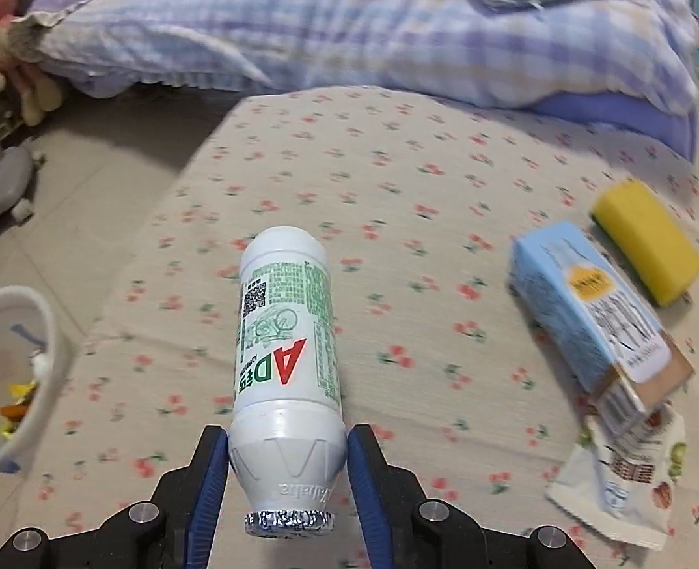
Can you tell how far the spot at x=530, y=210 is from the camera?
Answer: 10.7 in.
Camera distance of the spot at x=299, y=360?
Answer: 4.5 in.
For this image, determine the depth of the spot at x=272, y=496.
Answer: 3.6 in.
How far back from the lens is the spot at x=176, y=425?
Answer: 7.7 in.
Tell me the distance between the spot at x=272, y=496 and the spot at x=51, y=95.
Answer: 63.9 in.
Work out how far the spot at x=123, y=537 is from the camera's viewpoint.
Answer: 2.2 in.
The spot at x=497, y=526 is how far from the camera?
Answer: 6.3 in.
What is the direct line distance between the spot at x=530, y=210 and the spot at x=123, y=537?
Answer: 11.7 in.
